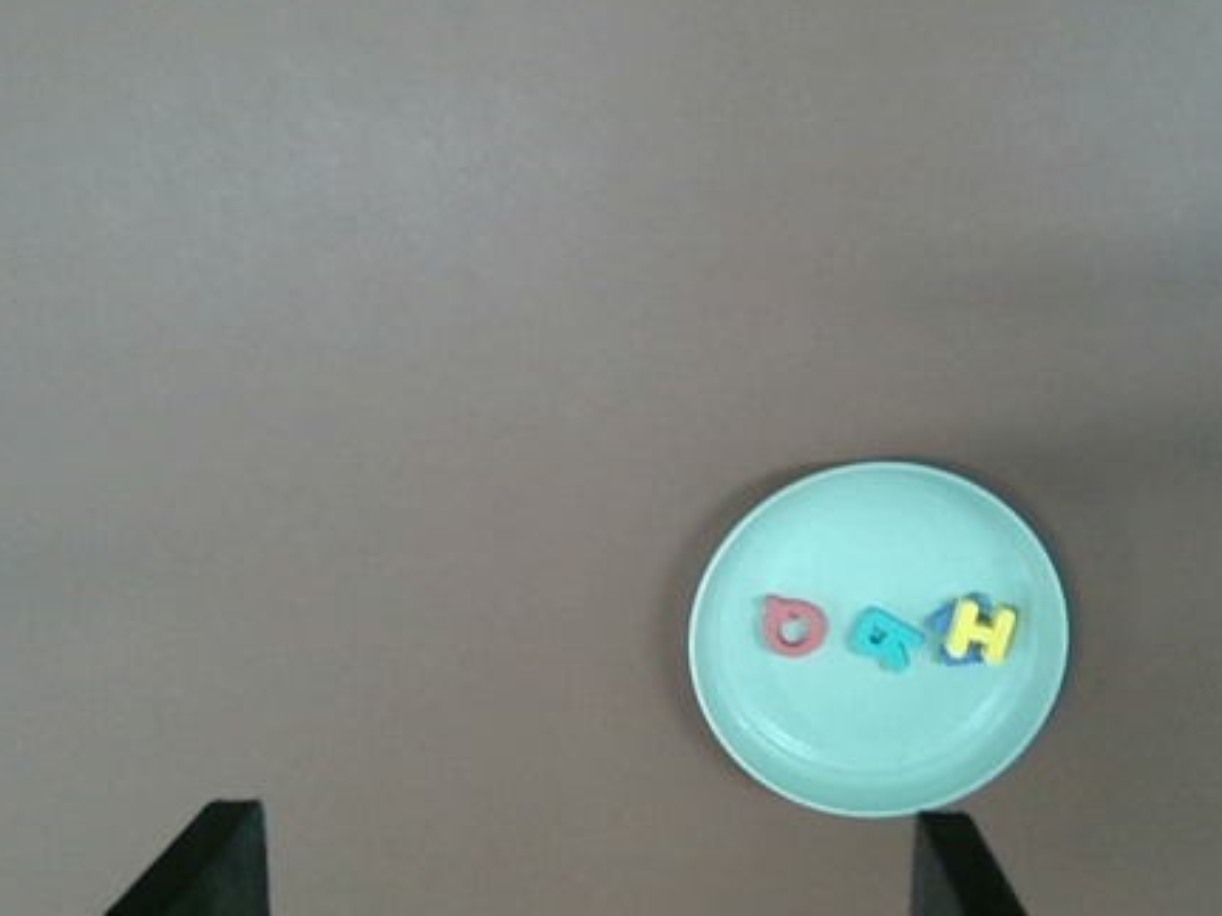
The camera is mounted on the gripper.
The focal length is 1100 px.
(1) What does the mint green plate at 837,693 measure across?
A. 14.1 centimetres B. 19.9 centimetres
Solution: B
